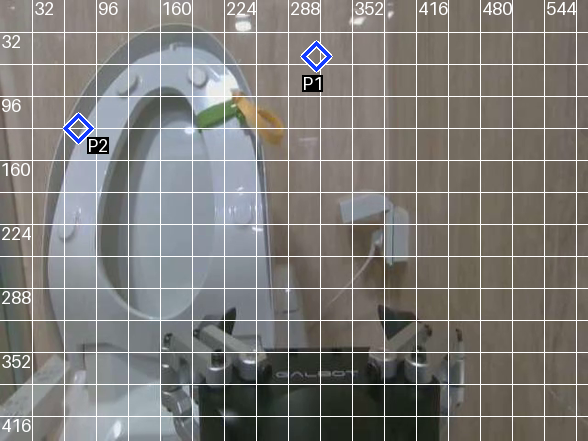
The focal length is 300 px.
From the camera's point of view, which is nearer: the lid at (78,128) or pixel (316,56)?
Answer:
The lid at (78,128).
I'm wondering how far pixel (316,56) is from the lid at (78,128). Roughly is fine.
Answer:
About 538mm.
